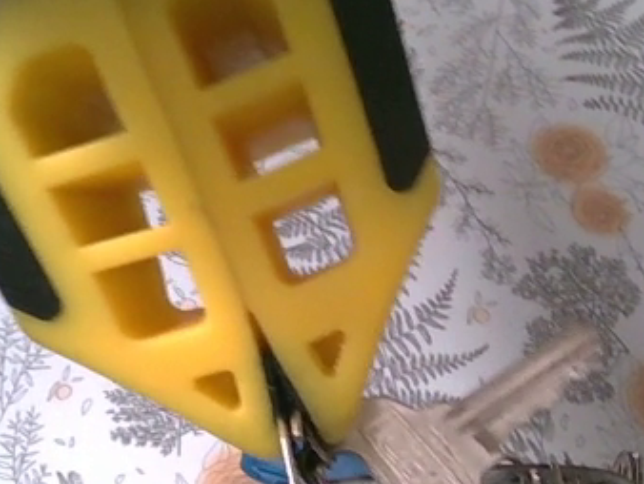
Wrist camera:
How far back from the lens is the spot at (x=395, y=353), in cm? ~35.4cm
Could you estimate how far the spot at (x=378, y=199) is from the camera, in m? ~0.084m
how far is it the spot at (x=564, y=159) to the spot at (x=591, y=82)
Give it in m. ~0.062m
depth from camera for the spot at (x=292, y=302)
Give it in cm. ~8.6cm
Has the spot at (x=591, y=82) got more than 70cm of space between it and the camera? no
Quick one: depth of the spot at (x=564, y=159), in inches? ~16.4in
